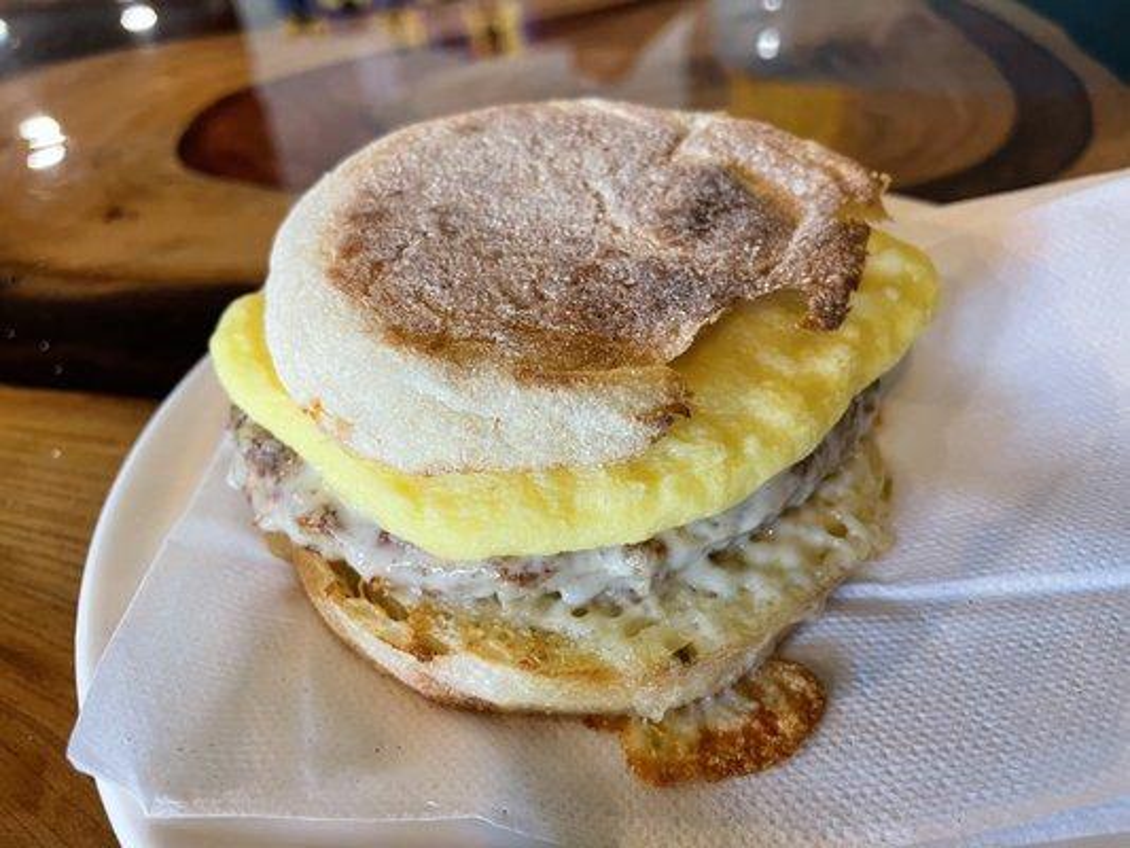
Estimate how far from the lens the breakfast sandwich is. Measure in inches. Roughly is fine.
Answer:
10
In this picture, how far from the camera is the yellow egg (inches)? Roughly is fine.
Answer:
10
Is the breakfast sandwich's width under 2 inches?
Answer:
no
